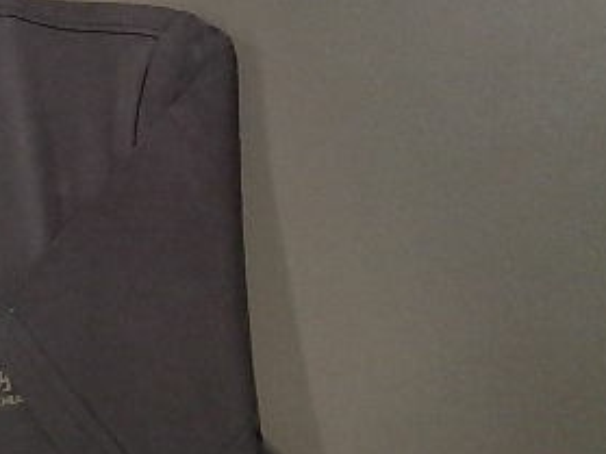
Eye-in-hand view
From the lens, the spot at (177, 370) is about 41.7 centimetres away.
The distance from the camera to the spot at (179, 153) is 43.9 centimetres.
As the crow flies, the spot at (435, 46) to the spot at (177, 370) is 16.9 centimetres.
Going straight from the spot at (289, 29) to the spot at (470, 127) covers 9.1 centimetres.
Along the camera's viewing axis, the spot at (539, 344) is 38.0 centimetres out.
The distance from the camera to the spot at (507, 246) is 39.0 centimetres.
